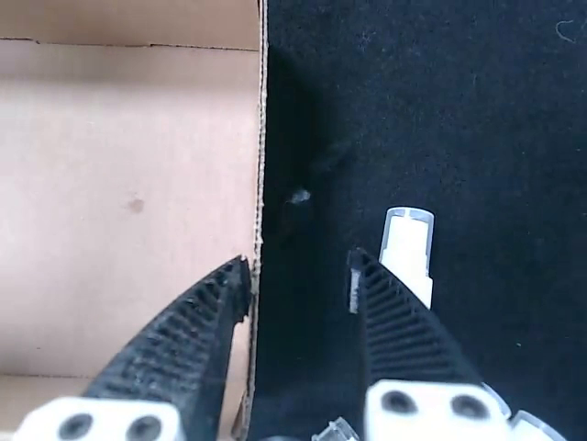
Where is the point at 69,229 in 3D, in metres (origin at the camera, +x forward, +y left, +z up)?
(0.169, 0.089, -0.006)

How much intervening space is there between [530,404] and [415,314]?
92 millimetres

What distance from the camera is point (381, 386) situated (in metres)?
0.08

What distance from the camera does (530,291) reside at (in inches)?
6.39

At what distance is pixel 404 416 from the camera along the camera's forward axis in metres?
0.07

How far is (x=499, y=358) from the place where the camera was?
159 mm

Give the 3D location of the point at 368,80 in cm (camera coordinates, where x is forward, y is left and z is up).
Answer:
(17.6, -3.4, 5.7)

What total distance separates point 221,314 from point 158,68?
0.12 metres

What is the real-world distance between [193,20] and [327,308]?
0.407 ft

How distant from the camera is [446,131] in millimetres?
172

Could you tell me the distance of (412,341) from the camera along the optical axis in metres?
0.10

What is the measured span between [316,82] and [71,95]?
0.10 metres

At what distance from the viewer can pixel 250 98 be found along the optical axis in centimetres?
17.5

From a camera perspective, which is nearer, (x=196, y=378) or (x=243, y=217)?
(x=196, y=378)

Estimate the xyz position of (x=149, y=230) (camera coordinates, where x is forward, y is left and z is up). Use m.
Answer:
(0.168, 0.056, -0.006)

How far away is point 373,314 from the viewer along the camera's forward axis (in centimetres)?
10.5

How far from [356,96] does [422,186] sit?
0.05 metres

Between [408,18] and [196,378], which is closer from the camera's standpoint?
[196,378]

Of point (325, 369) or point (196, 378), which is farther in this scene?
point (325, 369)

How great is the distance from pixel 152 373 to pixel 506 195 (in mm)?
148

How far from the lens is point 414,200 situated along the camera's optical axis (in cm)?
16.8
